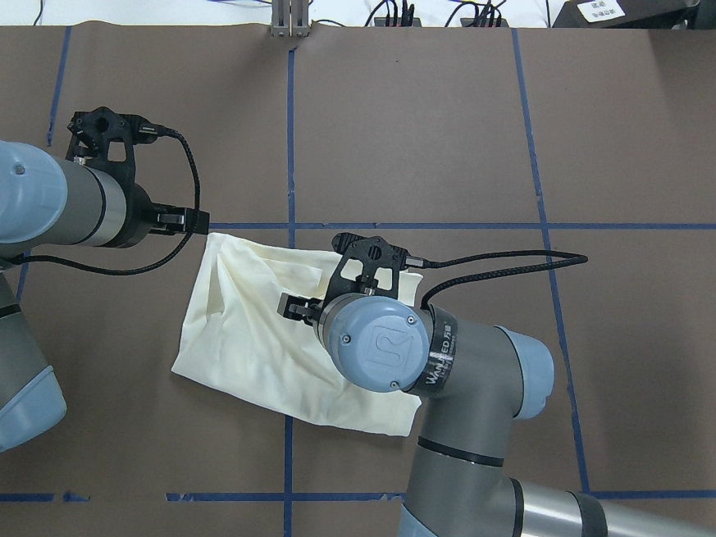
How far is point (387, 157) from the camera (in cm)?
94.1
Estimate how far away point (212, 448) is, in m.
0.78
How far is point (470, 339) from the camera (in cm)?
48.6
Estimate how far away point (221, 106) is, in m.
0.98
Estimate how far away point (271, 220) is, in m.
0.90
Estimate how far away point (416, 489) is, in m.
0.49
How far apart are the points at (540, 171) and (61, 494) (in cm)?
86.3
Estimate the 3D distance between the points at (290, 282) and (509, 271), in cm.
33.2
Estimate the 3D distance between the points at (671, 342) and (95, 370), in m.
0.83
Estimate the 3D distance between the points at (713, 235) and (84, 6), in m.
1.25
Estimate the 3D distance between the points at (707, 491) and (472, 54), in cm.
77.6
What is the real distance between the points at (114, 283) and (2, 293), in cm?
37.4
